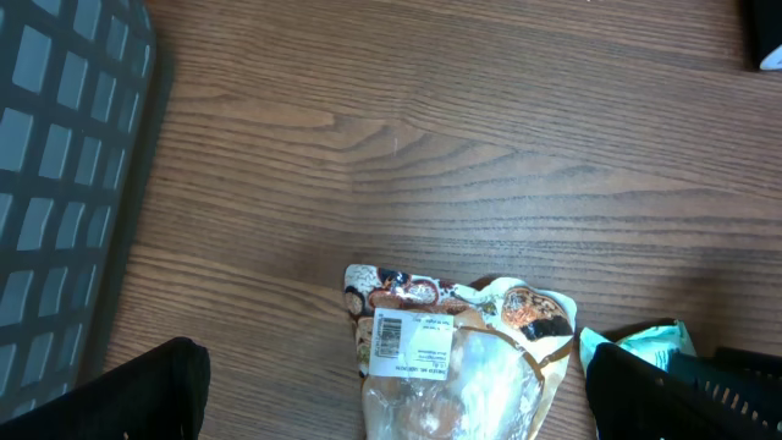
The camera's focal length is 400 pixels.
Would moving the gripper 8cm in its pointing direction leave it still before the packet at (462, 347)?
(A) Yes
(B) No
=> A
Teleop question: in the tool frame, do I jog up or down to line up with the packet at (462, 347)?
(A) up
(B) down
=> B
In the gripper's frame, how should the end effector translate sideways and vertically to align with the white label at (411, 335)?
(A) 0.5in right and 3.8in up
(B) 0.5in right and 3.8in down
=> B
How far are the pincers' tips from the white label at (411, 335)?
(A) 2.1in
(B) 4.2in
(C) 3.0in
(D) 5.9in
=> D
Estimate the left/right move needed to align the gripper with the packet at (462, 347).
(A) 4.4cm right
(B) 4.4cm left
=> A
